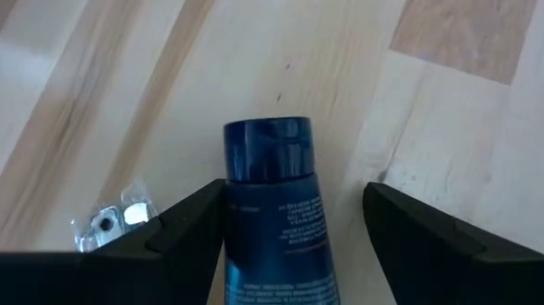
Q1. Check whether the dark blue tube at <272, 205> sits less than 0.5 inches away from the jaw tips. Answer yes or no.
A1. No

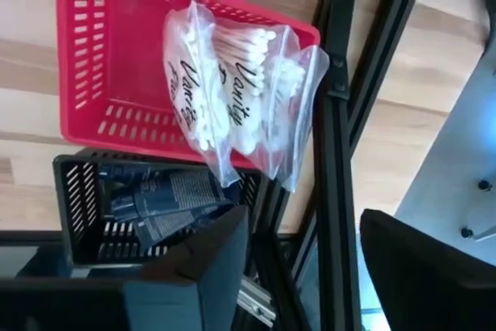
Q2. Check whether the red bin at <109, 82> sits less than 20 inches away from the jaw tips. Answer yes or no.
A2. Yes

